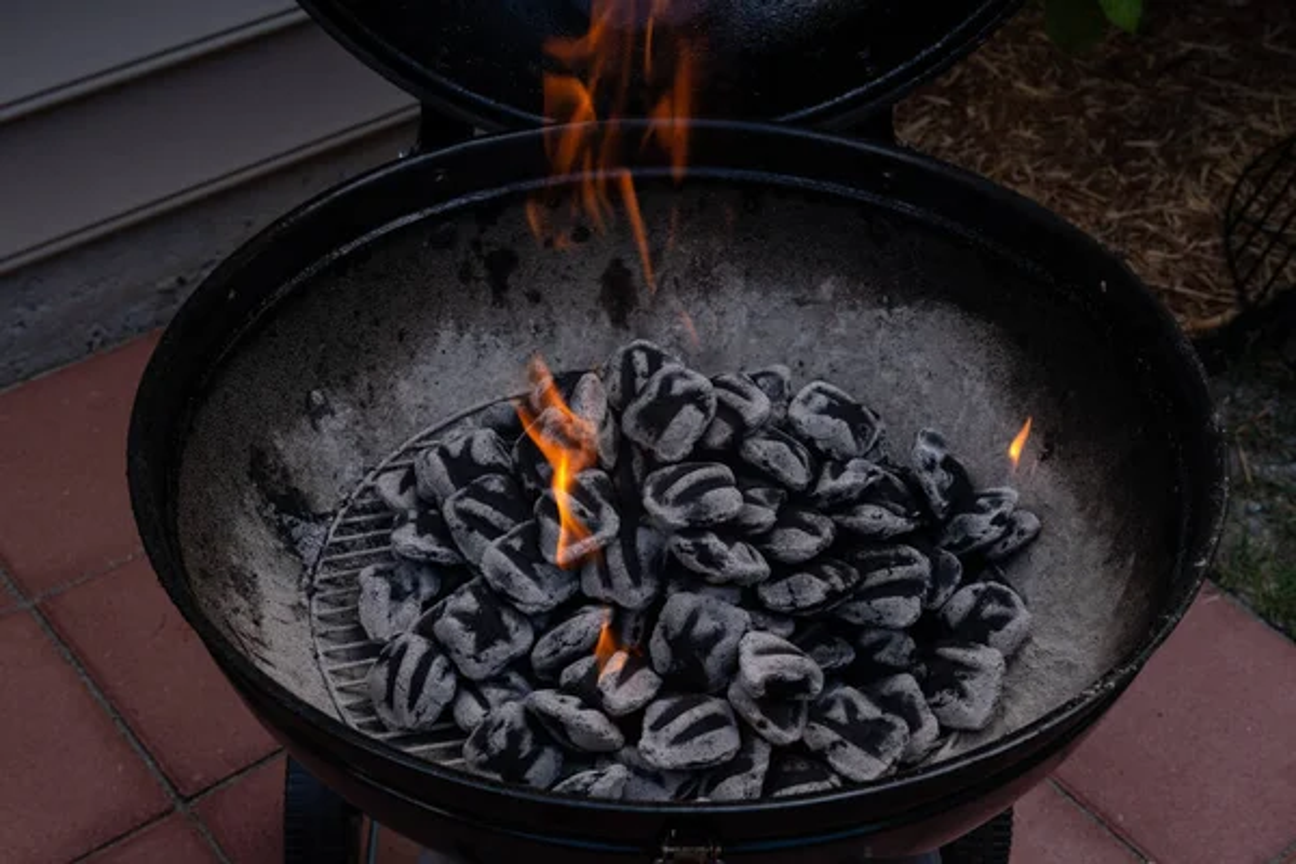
How long is the pile of charcoal physically?
[a] 36 centimetres
[b] 19 centimetres
[c] 10 centimetres
[a] 36 centimetres
For the charcoal briquette at (480, 631), is its width over 9.2 centimetres?
[a] No
[b] Yes
[a] No
